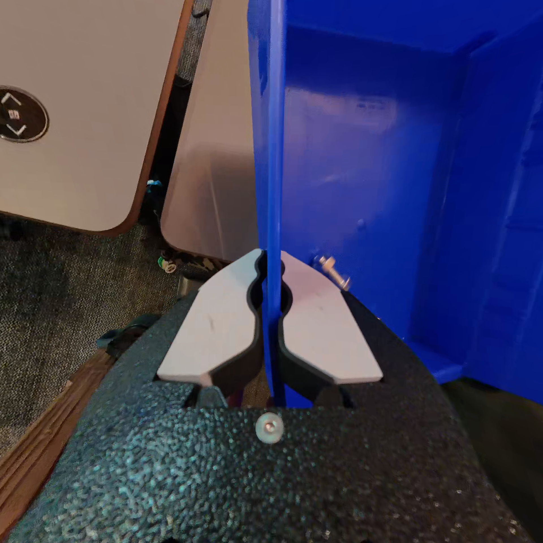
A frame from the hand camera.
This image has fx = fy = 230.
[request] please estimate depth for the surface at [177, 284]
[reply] 88.4 cm, roughly.
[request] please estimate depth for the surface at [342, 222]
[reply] 19.0 cm, roughly.
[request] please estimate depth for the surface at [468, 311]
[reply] 20.6 cm, roughly.
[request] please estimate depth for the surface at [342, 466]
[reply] 4.4 cm, roughly.
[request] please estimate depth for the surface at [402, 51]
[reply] 16.9 cm, roughly.
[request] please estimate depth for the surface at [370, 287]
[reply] 21.3 cm, roughly.
